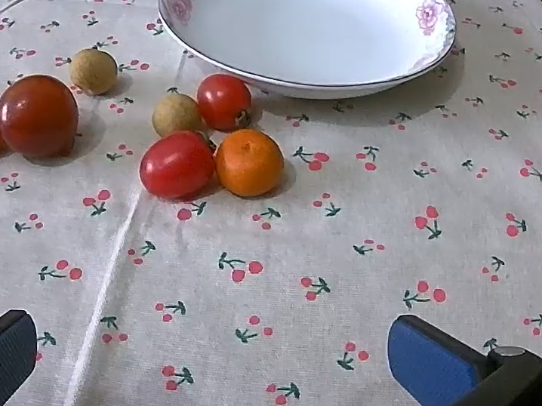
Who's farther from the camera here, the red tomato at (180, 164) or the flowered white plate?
flowered white plate
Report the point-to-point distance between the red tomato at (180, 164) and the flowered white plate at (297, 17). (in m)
0.165
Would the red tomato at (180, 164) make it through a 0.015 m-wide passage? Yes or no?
no
